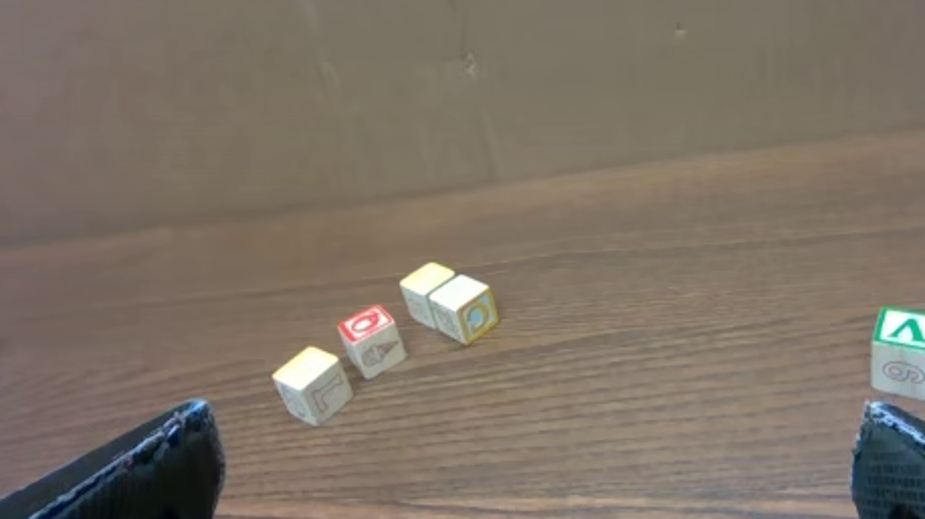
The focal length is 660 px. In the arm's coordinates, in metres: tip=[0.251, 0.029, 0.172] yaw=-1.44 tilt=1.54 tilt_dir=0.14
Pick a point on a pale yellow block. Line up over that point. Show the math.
Pale yellow block: at (421, 283)
Spot straight below the gripper: below the image
Offset right in the image ≈ -0.115 m
Offset up in the image ≈ 0.311 m
Image right, in the arm's axes = (cos(yaw), sin(yaw)) = (cos(-1.44), sin(-1.44)) = (0.130, -0.991)
Image up, in the arm's axes = (-sin(yaw), cos(yaw)) = (0.991, 0.130)
Move = offset right · image right + offset up · image up = -0.115 · (0.130, -0.991) + 0.311 · (0.991, 0.130) = (0.293, 0.154) m
Target = tip + move = (0.251, 0.029) + (0.293, 0.154) = (0.544, 0.183) m
Distance to move = √(0.293² + 0.154²) = 0.331 m
Lined up before the move (within 0.02 m)? 0.331 ≥ 0.02, so no
